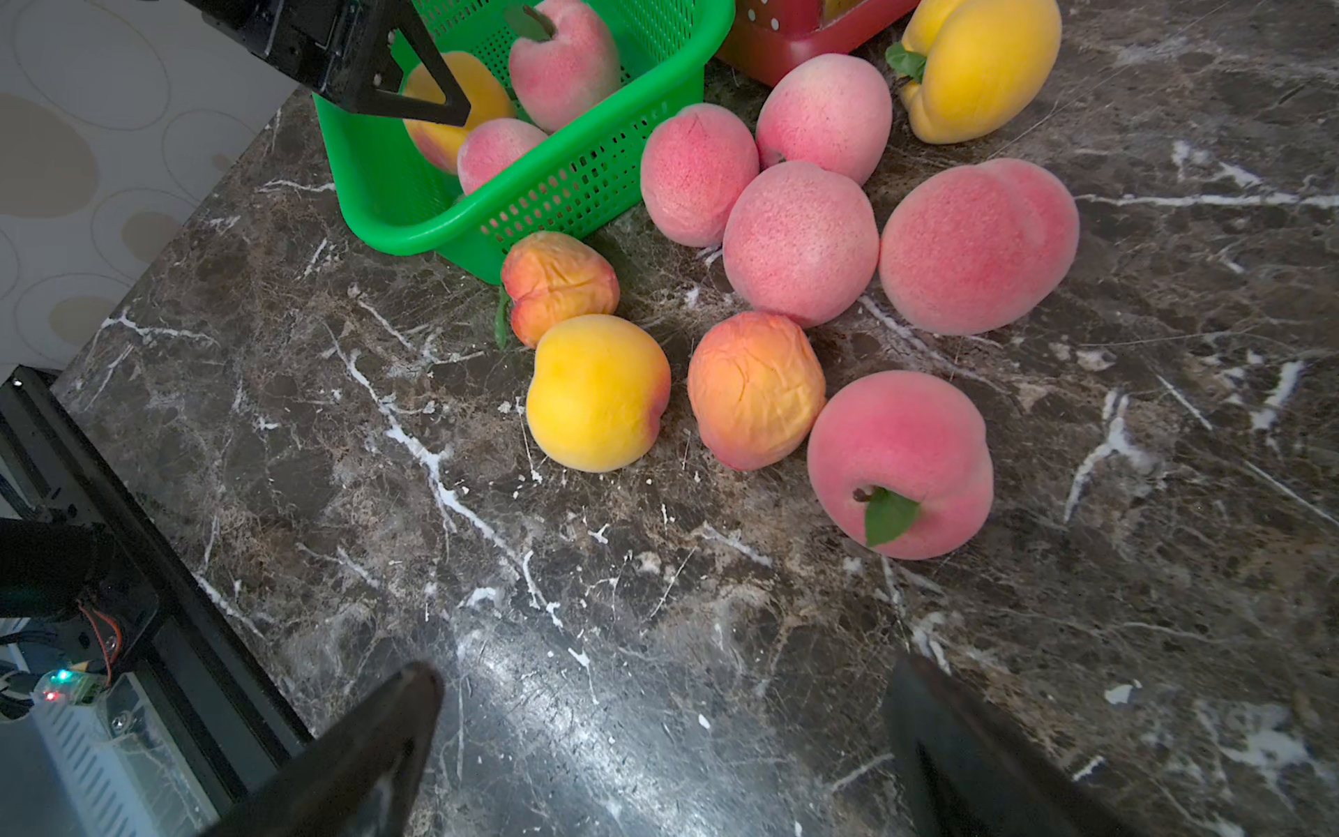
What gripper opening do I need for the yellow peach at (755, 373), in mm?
Around 62 mm across.
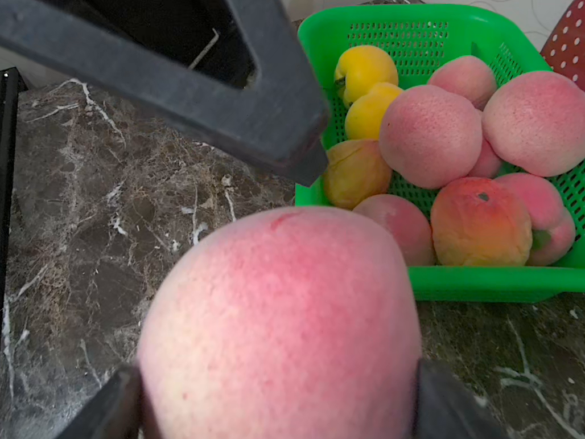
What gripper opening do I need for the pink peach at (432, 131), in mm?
Around 79 mm across.
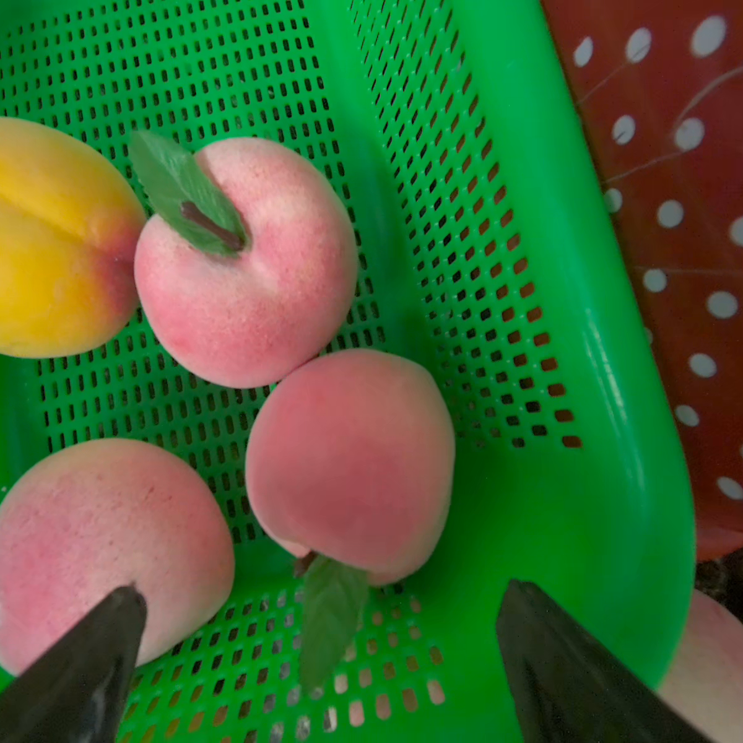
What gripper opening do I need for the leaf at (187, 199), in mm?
Around 19 mm across.
